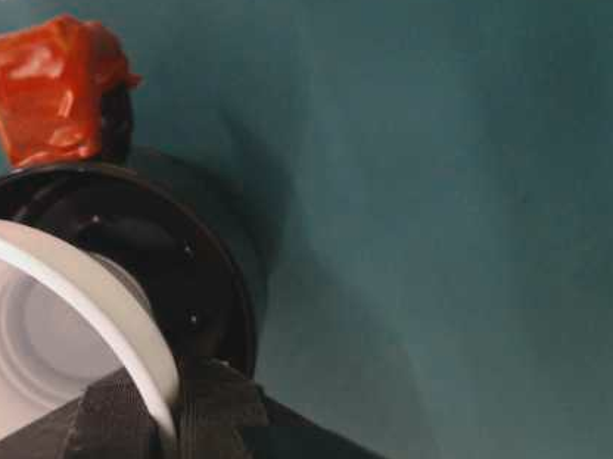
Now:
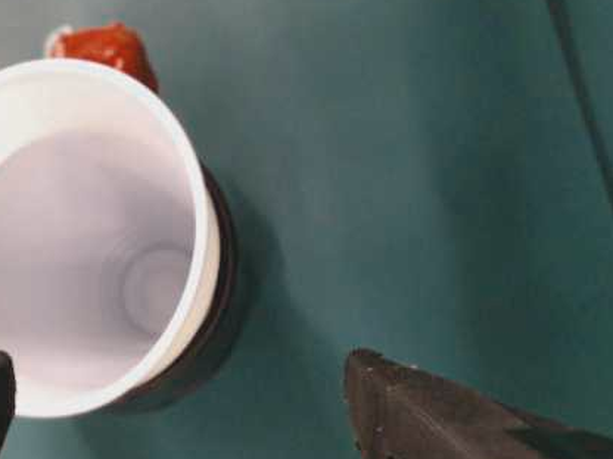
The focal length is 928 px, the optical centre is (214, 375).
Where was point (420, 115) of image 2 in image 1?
[461, 1]
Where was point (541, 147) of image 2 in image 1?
out of view
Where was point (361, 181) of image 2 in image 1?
[390, 101]
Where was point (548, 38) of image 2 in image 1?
out of view
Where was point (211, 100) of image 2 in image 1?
[186, 7]
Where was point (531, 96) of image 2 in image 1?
out of view
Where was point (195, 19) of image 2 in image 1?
out of view
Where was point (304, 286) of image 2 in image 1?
[329, 241]
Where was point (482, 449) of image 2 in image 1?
on the gripper
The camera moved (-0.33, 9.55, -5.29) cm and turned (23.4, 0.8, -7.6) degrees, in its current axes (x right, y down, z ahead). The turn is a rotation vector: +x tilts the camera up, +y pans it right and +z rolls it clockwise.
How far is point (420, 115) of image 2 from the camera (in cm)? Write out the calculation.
Match in image 1: (461, 1)
Lens distortion: too large to triangulate
Depth by eye ≈ 29.2 cm
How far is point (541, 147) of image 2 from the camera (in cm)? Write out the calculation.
Match in image 1: out of view, so can't triangulate
Depth by eye ≈ 28.7 cm
